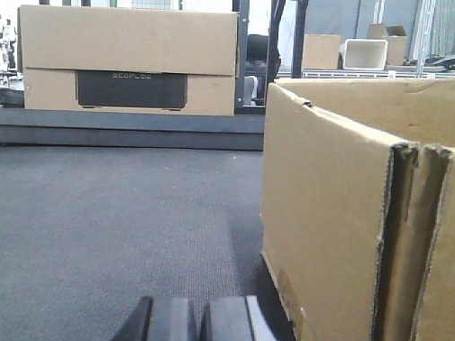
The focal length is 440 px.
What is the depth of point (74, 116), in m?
1.00
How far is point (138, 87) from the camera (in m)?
1.00
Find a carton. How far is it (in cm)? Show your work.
Position in the image: (99, 59)
Endpoints: (22, 56), (235, 64)
Span in the image = sqrt((235 - 22)^2 + (64 - 56)^2) = 213 px
True span ≈ 46.9 cm
Depth = focal length * true span / span in the image = 440 * 46.9 / 213 = 96.9 cm
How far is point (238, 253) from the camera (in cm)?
52.6
